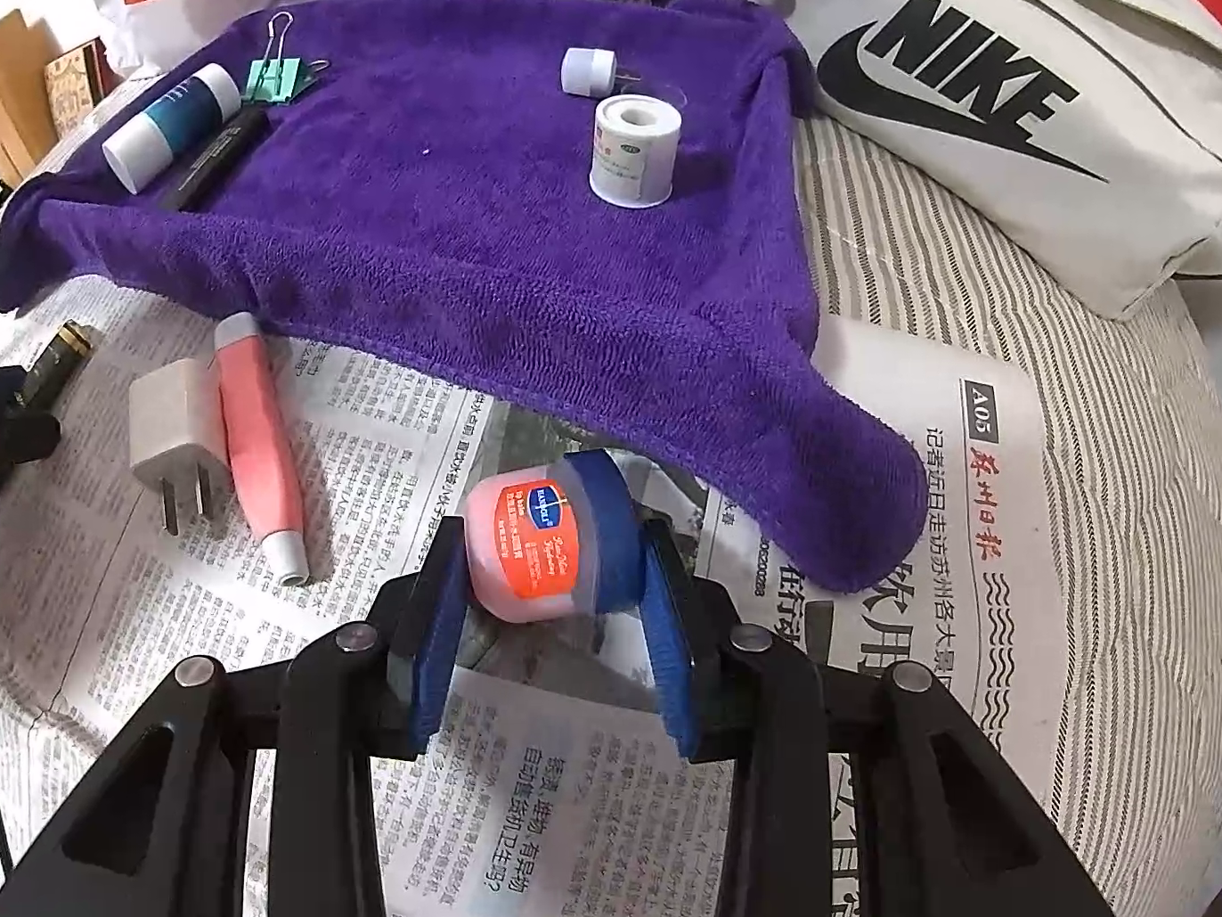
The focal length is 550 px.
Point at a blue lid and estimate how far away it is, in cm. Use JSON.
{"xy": [619, 534], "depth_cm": 10.6}
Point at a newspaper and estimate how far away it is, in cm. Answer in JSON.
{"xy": [549, 815], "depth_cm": 9.1}
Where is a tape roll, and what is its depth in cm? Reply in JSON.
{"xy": [639, 131], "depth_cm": 15.8}
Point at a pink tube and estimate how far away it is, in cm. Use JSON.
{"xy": [257, 446], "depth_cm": 12.6}
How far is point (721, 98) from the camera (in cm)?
21.2
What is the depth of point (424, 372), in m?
0.15
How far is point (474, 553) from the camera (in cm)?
10.9
